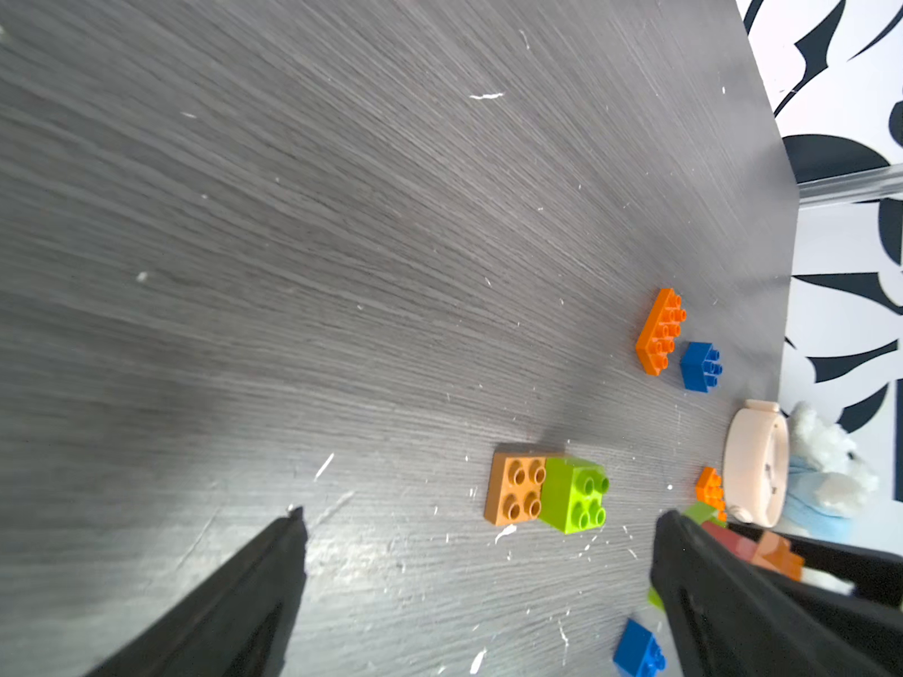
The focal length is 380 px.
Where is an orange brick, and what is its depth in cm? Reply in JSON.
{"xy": [662, 330], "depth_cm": 29.8}
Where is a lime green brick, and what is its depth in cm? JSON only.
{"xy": [575, 485], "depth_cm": 20.0}
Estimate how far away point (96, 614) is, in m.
0.103
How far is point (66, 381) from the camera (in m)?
0.098
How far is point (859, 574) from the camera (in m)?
0.158
